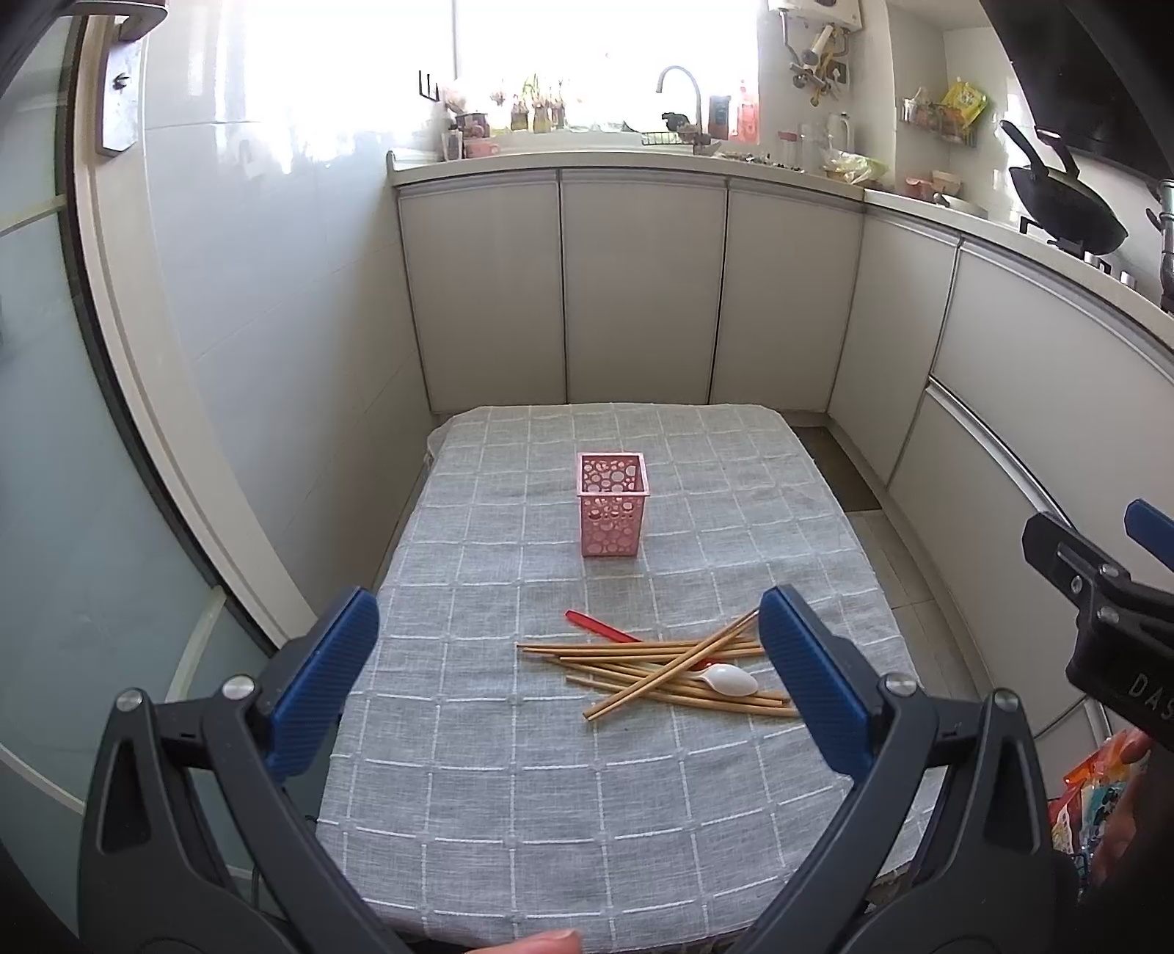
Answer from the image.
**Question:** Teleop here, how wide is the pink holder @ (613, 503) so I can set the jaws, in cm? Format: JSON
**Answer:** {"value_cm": 6.7}

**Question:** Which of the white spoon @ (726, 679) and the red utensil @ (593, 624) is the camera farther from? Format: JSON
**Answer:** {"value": "red utensil"}

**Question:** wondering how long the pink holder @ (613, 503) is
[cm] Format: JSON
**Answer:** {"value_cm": 11.7}

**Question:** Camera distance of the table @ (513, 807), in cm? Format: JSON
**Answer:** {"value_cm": 28.8}

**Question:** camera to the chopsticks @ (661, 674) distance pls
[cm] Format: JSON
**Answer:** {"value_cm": 37.3}

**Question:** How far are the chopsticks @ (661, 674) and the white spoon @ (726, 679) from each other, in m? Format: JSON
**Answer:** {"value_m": 0.060}

